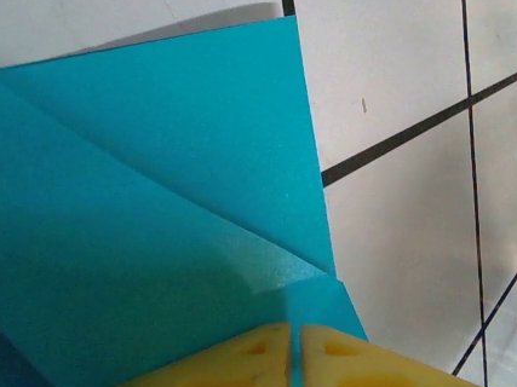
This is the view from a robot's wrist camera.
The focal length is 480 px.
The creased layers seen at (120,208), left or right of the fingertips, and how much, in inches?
1.0 inches left

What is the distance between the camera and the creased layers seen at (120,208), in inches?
2.7 inches

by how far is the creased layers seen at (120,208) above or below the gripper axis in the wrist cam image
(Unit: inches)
1.5 inches up

